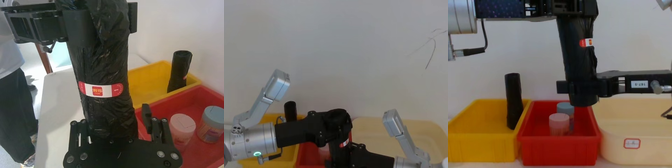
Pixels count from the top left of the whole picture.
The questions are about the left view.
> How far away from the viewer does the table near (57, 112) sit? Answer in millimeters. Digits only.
474
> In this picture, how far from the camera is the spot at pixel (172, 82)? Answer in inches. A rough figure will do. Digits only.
16
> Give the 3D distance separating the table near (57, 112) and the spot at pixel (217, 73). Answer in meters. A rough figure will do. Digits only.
0.50
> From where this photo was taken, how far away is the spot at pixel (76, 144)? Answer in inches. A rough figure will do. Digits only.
5
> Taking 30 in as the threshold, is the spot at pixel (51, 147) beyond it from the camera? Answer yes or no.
no
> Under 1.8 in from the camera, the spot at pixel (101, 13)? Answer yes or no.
no
